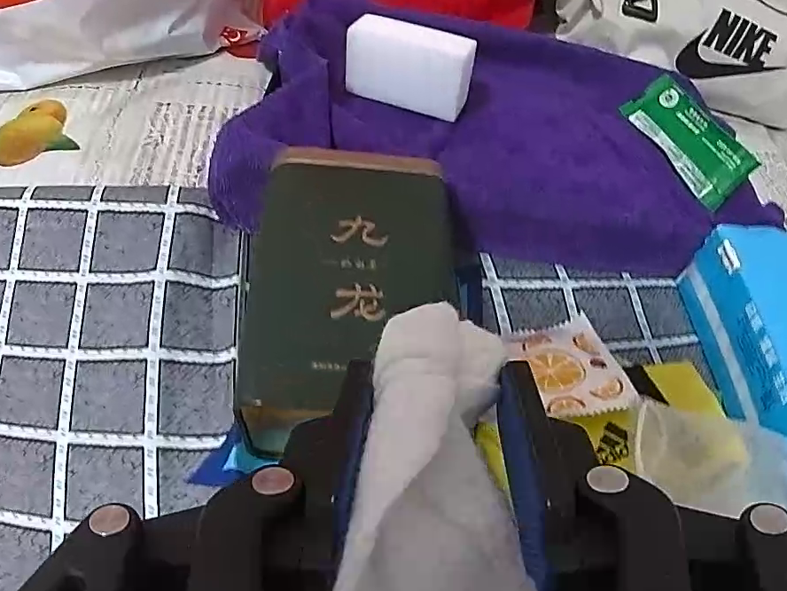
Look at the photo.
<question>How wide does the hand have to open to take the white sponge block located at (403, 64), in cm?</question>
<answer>~5.6cm</answer>
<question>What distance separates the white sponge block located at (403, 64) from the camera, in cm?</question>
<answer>~33.7cm</answer>
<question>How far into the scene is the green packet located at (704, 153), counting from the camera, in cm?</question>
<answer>~37.5cm</answer>
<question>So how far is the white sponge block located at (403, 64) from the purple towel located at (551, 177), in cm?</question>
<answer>~12.0cm</answer>
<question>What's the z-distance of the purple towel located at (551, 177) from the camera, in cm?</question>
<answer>~34.6cm</answer>
